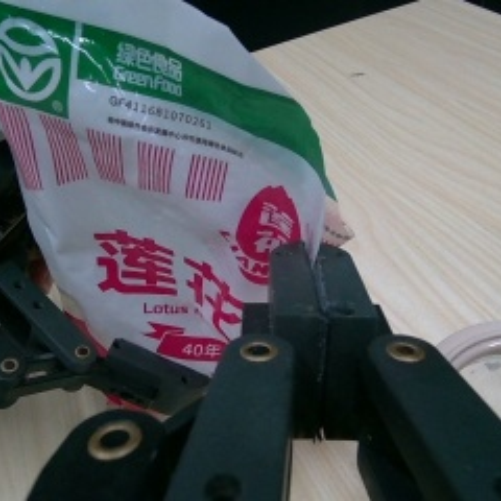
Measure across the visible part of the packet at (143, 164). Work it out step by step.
Real span ≈ 6.9 cm
Opposite edges: (28, 209), (299, 104)
Span in the image = √((299 - 28)² + (209 - 104)²) = 291 px
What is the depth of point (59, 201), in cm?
10.8
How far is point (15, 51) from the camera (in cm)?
8.8
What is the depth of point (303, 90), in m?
0.432
